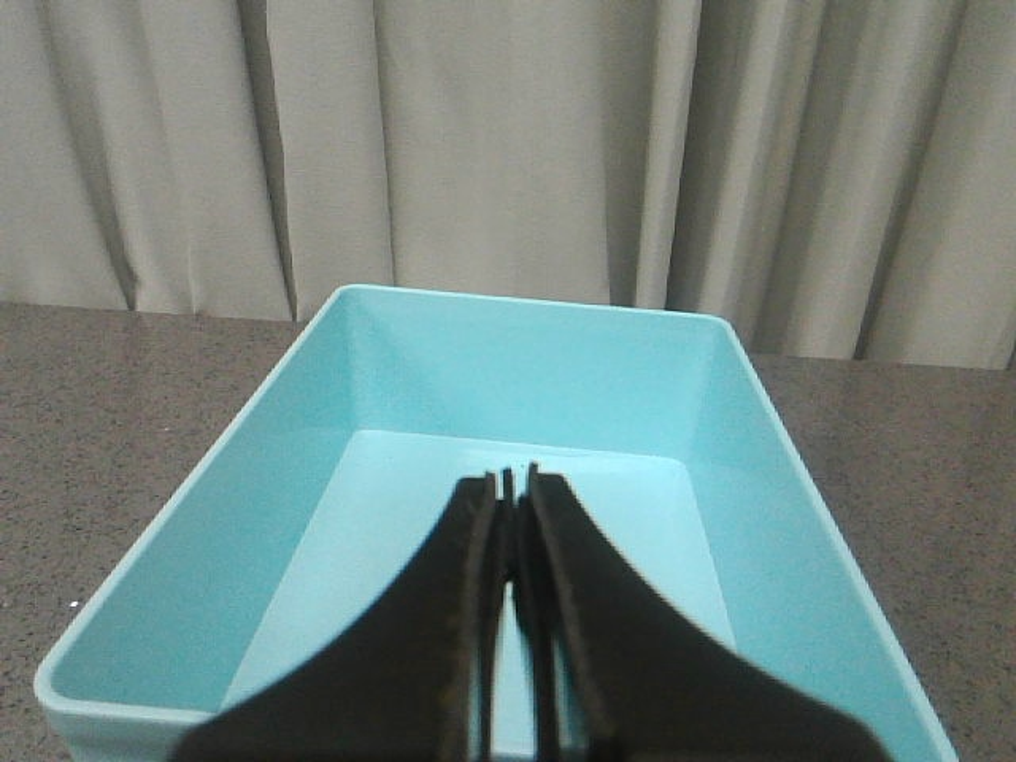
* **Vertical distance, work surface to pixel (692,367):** 0.071 m
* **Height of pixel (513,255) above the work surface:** 0.075 m
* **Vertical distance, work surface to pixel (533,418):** 0.023 m
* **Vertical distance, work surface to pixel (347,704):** 0.225 m
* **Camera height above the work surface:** 0.277 m
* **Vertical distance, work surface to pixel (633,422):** 0.027 m
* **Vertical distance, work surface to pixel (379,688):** 0.225 m
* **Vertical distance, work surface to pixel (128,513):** 0.000 m
